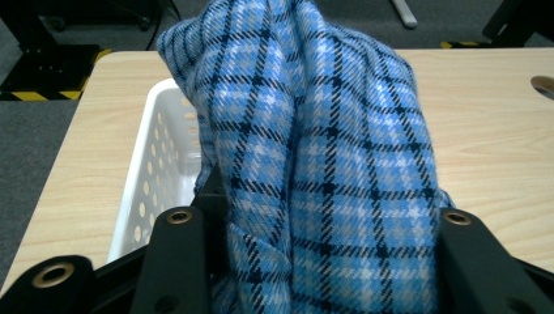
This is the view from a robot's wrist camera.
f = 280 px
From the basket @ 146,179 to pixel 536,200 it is 324 mm.
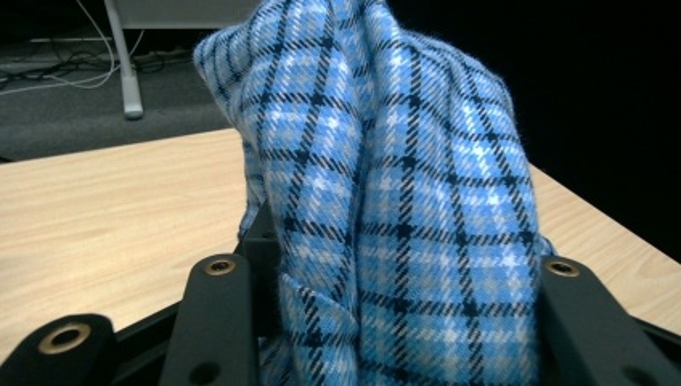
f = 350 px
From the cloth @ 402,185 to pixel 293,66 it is 30 mm.
